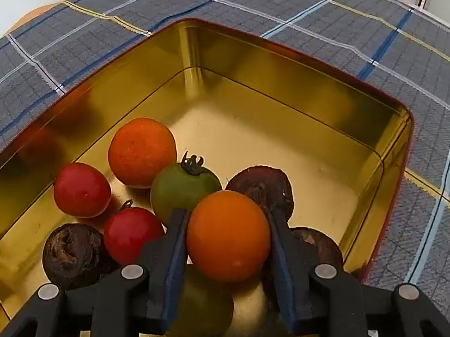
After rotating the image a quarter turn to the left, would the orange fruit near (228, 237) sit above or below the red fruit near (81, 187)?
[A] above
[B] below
A
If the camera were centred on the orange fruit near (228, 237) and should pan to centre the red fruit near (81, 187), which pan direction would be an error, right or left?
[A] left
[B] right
B
